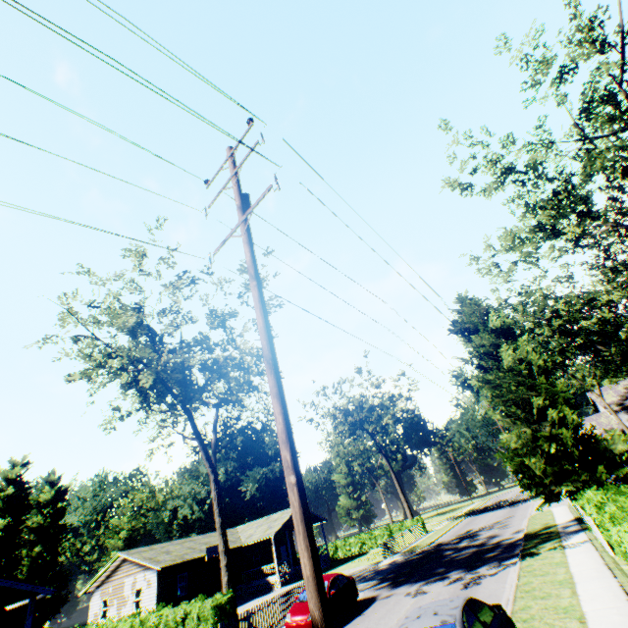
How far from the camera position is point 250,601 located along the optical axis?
92.7ft

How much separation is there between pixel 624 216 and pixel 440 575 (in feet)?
84.1

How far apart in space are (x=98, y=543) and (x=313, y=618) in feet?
338

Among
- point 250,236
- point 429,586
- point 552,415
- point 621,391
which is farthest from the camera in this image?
point 621,391

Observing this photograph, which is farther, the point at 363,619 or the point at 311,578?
the point at 363,619

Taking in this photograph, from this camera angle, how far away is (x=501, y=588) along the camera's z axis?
12.3 metres

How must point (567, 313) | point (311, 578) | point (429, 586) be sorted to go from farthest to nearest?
point (567, 313) > point (429, 586) > point (311, 578)

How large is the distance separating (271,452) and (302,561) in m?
62.2

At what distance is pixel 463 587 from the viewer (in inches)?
545

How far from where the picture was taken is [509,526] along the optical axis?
25.8 meters

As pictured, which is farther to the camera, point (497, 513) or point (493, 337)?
point (497, 513)

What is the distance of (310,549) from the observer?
334cm

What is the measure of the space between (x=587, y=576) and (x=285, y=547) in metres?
39.2

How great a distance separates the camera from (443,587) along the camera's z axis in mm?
14773

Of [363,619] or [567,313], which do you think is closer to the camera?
[363,619]

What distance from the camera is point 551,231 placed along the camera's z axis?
2019cm

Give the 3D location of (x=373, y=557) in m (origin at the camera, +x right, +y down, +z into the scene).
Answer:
(6.02, 24.74, 31.86)

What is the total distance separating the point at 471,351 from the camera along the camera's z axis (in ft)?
78.7

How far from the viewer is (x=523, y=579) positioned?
12.1 meters

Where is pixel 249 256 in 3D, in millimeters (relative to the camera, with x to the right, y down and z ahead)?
(-1192, -1065, 5824)

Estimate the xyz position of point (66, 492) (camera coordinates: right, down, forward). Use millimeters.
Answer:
(-44212, 31780, 56031)

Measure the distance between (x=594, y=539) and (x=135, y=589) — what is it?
115ft

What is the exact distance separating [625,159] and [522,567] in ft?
72.5
